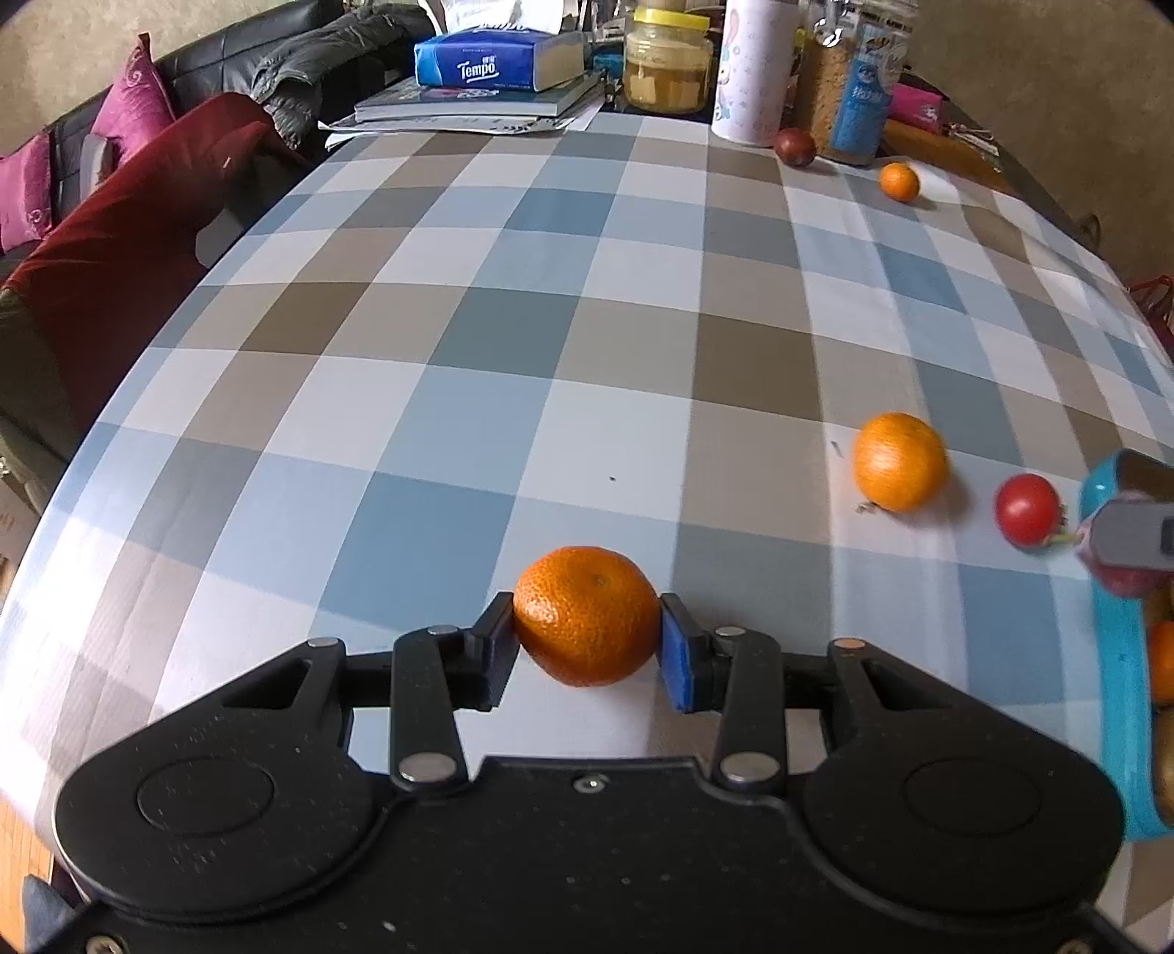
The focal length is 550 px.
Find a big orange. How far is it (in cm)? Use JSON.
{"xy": [585, 604], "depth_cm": 13.3}
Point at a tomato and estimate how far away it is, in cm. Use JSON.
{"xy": [1029, 511], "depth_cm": 18.7}
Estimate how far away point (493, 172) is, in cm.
38.1
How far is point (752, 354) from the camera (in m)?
0.266
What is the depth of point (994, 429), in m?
0.245
